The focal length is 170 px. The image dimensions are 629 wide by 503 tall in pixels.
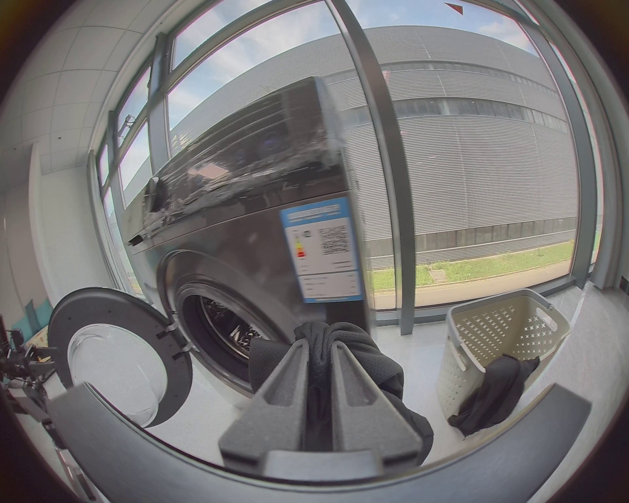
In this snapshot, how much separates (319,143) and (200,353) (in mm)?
605

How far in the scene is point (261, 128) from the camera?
139mm

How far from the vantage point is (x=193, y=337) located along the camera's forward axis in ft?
1.183

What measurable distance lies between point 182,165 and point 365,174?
714 millimetres

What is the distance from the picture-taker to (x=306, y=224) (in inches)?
6.38

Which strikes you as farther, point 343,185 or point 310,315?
point 310,315

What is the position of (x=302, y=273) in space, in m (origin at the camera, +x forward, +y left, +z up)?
(0.182, 0.013, -0.024)

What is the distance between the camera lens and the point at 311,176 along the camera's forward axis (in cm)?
14.5

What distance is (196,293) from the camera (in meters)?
0.271

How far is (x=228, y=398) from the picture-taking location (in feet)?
1.568

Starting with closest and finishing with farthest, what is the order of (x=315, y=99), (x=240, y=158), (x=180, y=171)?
(x=315, y=99) → (x=240, y=158) → (x=180, y=171)

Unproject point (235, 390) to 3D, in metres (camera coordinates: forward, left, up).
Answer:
(0.417, 0.254, -0.447)

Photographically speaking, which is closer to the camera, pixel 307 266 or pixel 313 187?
pixel 313 187

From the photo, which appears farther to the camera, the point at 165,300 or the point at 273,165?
the point at 165,300

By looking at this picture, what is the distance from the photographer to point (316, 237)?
6.44 inches

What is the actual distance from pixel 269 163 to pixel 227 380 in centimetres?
57.7

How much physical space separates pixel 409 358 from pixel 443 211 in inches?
28.30

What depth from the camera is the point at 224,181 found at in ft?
0.529

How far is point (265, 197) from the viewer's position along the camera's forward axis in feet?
0.538

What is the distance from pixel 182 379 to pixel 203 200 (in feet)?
1.709

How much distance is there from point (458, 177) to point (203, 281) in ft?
3.392

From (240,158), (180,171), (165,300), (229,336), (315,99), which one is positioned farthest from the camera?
(229,336)

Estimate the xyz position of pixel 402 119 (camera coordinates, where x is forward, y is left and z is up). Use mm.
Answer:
(598, -398, 597)
